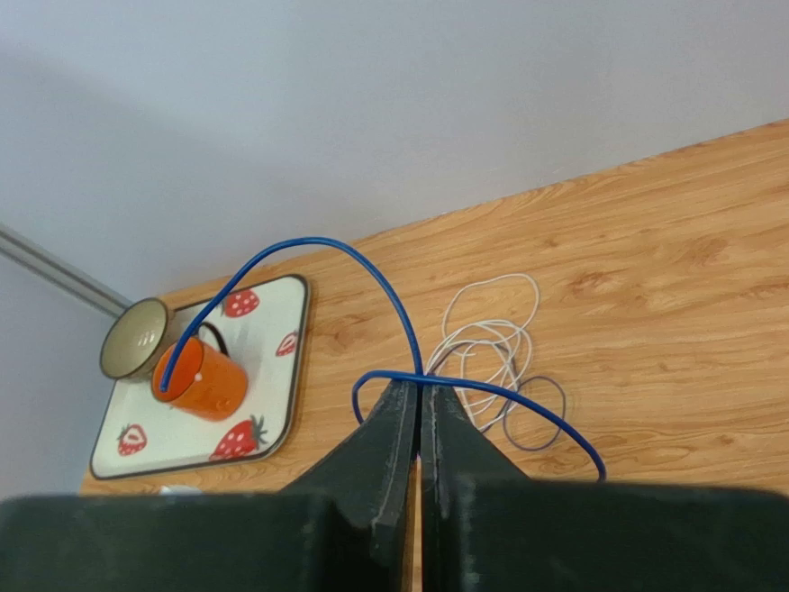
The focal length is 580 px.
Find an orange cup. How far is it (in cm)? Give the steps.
Position in the image: (206, 381)
Endpoints: (183, 409), (218, 350)
Span in the image = sqrt((218 - 183)**2 + (409 - 350)**2) = 69 px
Actual span ~ 8.2 cm
Depth = focal length * actual span / span in the image = 580 * 8.2 / 69 = 68.9 cm
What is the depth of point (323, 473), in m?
0.086
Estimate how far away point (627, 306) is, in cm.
58.0
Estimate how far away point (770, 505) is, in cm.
3.4
